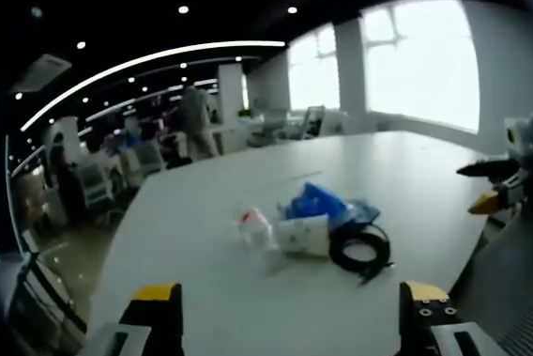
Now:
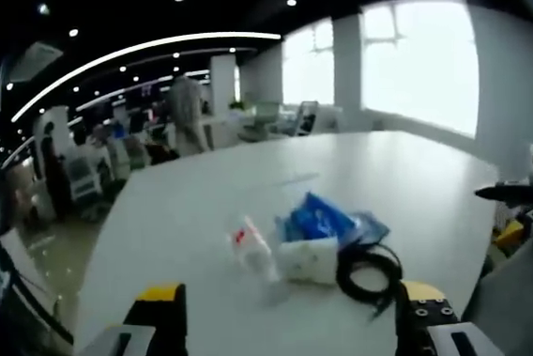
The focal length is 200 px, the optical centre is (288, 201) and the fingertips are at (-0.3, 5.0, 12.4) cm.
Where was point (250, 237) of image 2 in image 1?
[254, 218]
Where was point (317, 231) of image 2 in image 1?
[313, 213]
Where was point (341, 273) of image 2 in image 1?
[334, 248]
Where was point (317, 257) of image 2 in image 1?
[310, 230]
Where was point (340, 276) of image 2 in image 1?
[333, 251]
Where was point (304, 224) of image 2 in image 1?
[303, 209]
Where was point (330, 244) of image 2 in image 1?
[322, 220]
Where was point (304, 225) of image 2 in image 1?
[302, 210]
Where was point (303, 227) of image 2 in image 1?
[302, 211]
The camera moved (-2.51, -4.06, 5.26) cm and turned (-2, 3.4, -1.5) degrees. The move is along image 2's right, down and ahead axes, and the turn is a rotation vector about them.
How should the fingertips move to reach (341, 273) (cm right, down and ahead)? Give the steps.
Match in image 1: (334, 248)
Lens distortion: too large to triangulate
Estimated depth ~ 28.6 cm
Right of the camera ~ 8.1 cm
Down from the camera ~ 11.1 cm
From the fingertips = (right, down, depth) - fingertips = (8.1, 11.1, 28.6) - (-0.3, 5.0, 12.4) = (8.4, 6.1, 16.2) cm
Would closing now pinch that exact spot? no
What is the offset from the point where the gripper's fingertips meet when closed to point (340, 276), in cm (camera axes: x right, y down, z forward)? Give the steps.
Match in image 1: (333, 251)
Lens distortion: too large to triangulate
Estimated depth ~ 28.3 cm
Right of the camera ~ 7.9 cm
Down from the camera ~ 11.4 cm
From the fingertips = (right, down, depth) - fingertips = (7.9, 11.4, 28.3) - (-0.3, 5.0, 12.4) = (8.2, 6.4, 15.9) cm
Would closing now pinch that exact spot? no
